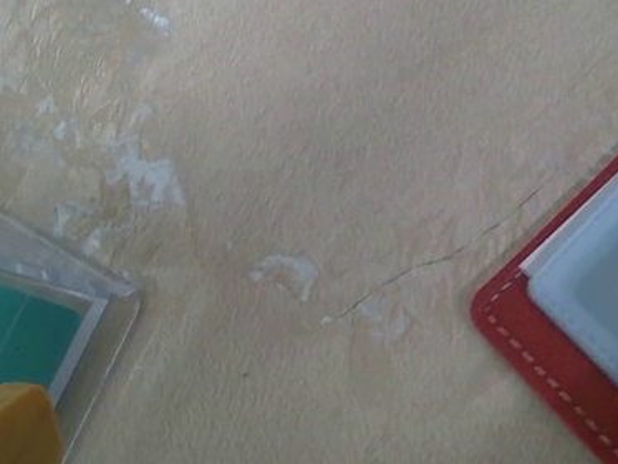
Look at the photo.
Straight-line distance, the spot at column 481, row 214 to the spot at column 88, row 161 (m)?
My estimate is 0.099 m.
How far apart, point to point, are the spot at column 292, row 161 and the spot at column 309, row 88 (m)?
About 0.017 m, straight-line.
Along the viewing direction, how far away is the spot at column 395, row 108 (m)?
Looks like 0.136 m.
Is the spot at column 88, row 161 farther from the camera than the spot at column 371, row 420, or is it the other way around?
I'd go with the spot at column 88, row 161.
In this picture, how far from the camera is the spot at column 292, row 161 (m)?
It's roughly 0.144 m from the lens.
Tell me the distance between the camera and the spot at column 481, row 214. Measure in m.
Close to 0.125 m.
